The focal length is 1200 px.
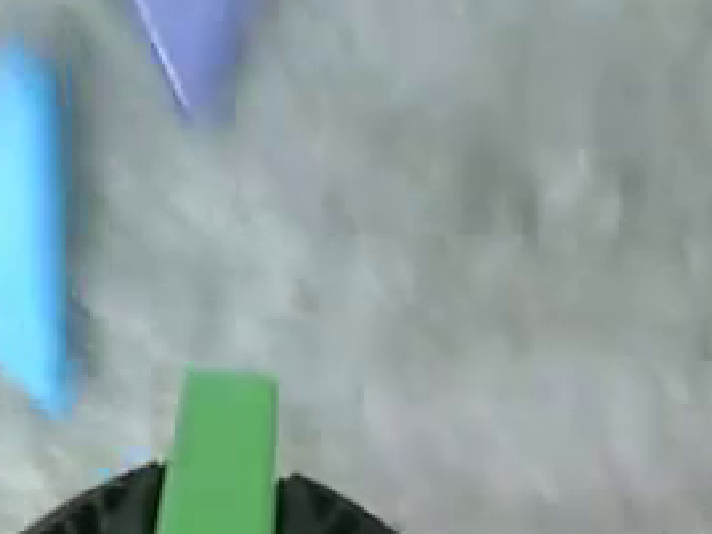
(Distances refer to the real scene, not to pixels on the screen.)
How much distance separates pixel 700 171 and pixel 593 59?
0.023 meters

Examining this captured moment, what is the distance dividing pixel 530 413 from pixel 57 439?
0.070 metres

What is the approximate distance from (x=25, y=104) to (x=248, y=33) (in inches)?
1.22

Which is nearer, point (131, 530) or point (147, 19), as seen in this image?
point (131, 530)

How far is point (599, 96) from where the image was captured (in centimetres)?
16.9

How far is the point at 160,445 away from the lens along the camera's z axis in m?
0.177

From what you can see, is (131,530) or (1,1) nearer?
(131,530)

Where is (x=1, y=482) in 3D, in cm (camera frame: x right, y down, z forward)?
(-5.3, 3.2, 17.6)

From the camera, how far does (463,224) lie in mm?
172

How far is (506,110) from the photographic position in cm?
16.7

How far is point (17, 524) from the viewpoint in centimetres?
17.9

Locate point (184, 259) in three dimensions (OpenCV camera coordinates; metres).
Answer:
(-0.024, -0.001, 0.168)

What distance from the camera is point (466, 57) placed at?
0.541ft

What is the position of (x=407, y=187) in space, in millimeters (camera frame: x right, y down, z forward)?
(7, -11, 169)

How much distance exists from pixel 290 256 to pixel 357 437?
3.0 centimetres

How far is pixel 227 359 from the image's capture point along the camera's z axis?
0.174m

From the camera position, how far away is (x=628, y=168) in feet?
0.565

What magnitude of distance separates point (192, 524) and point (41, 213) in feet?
0.190

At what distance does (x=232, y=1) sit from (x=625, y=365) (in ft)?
0.259

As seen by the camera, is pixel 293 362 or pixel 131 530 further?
pixel 293 362

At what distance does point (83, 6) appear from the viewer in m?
0.158
